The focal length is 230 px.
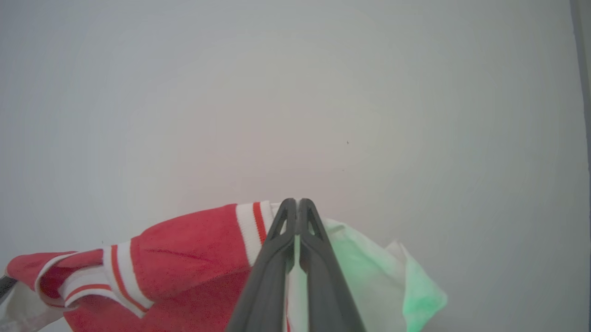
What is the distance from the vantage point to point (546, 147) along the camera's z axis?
0.218 meters

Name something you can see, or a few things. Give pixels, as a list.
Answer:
- garment (193,258)

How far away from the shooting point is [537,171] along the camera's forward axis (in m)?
0.225

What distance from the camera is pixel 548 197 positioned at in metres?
0.226
